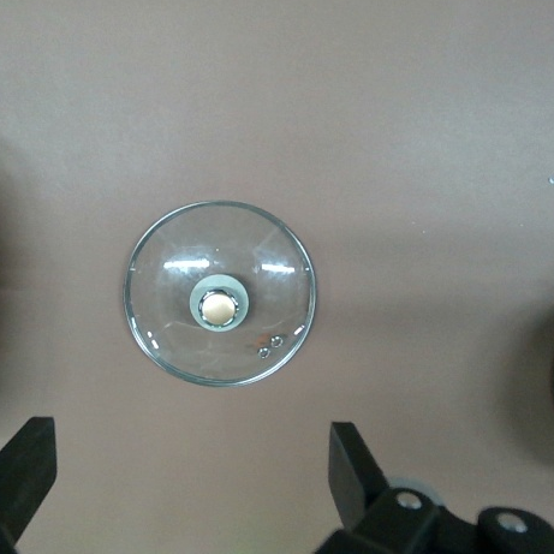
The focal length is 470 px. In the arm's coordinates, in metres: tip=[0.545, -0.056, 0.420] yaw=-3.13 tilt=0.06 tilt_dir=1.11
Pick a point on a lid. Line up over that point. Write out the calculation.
Lid: pixel (220, 280)
Going straight down, the gripper lands at: (223, 274)
Gap right in the image ~ -0.004 m
Gap up in the image ~ -0.006 m
Image right, in the arm's axes = (cos(yaw), sin(yaw)) = (cos(-3.13), sin(-3.13)) = (-1.000, -0.012)
Image up, in the arm's axes = (-sin(yaw), cos(yaw)) = (0.012, -1.000)
Move = gap right * image right + gap up * image up = -0.004 * (-1.000, -0.012) + (-0.006) * (0.012, -1.000) = (0.004, 0.006) m
Target = tip + move = (0.545, -0.056) + (0.004, 0.006) = (0.549, -0.050) m
Length of the move = sqrt(0.004**2 + 0.006**2) = 0.007 m
Already lined up (within 0.02 m)? 0.007 < 0.02, so yes
